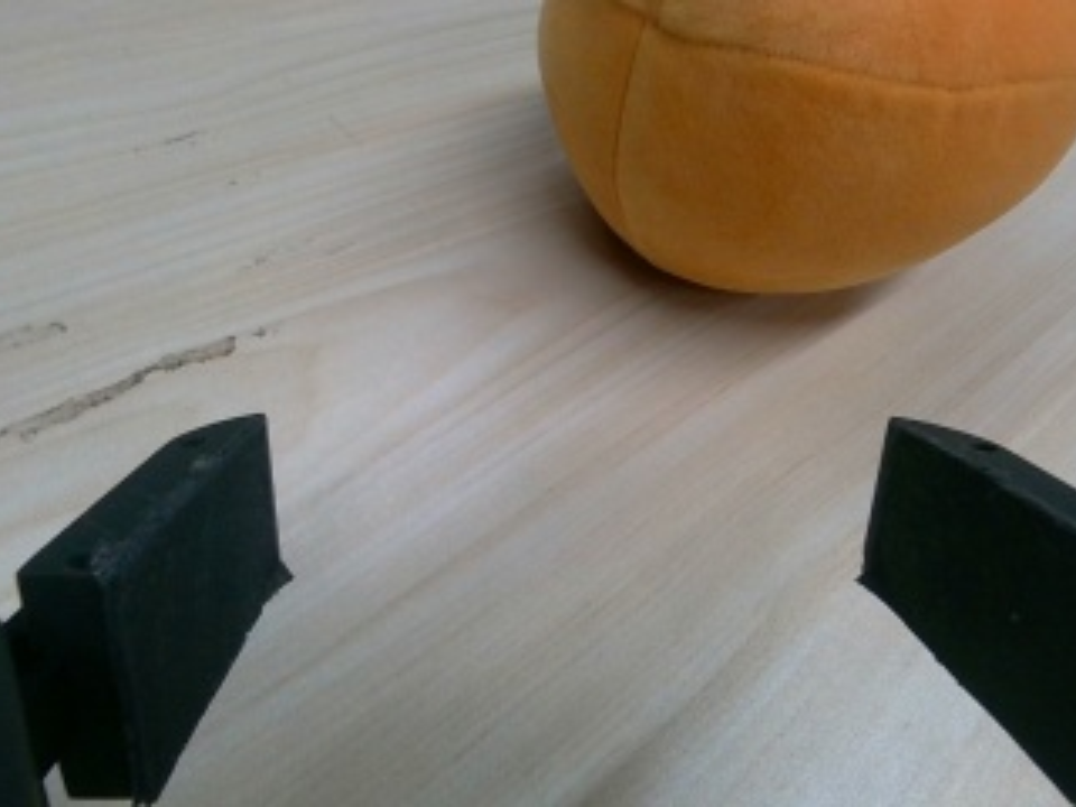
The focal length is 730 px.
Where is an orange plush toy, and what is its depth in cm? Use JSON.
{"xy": [818, 136], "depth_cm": 13.7}
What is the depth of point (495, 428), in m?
0.164
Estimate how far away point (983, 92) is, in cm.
13.4
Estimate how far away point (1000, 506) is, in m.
0.075
